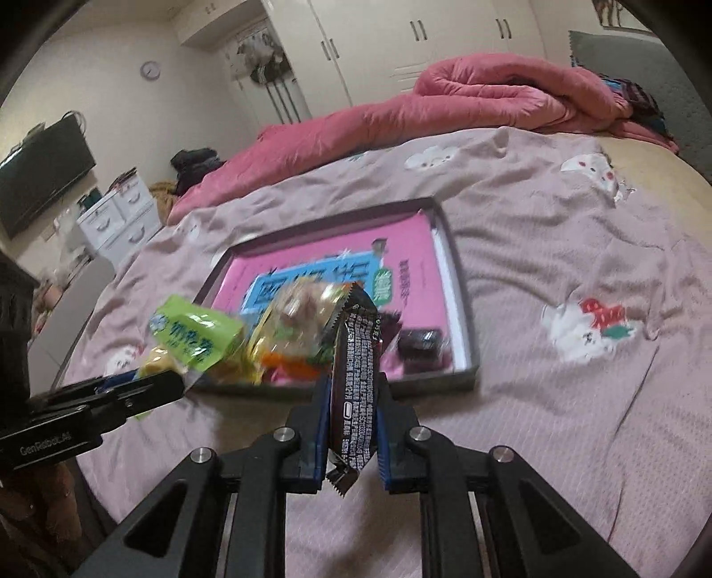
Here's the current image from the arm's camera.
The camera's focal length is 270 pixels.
| more distant: the surface at <492, 279> or the surface at <284, 441> | The surface at <492, 279> |
| the surface at <449, 361> distance from viewpoint | 17.8 centimeters |
| the surface at <235, 112> vs the surface at <415, 106> closest | The surface at <415, 106> |
| the surface at <259, 421> camera range | 19.8 centimeters |
| the surface at <192, 315> distance from lens | 16.2 centimeters |
